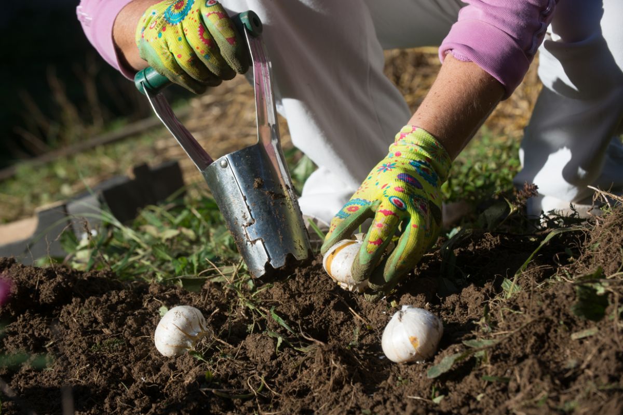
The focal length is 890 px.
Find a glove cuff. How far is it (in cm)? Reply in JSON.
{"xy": [422, 149], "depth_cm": 79.2}
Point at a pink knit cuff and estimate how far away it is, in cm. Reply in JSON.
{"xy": [487, 52], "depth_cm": 78.5}
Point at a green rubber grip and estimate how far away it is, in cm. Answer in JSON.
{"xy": [164, 82], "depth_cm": 86.6}
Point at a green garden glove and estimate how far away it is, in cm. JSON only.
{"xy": [395, 209], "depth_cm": 76.4}
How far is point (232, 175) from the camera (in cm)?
82.2
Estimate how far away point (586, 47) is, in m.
0.880
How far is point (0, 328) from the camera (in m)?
0.867
